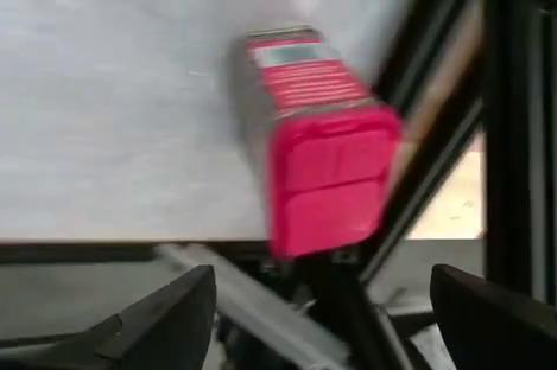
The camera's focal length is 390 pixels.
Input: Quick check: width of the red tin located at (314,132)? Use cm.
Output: 5.1 cm
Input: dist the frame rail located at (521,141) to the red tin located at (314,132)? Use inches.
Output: 3.3 in
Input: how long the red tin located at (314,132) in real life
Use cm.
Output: 10.1 cm
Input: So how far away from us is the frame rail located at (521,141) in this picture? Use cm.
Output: 15.1 cm
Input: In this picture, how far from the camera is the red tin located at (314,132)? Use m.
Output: 0.133 m
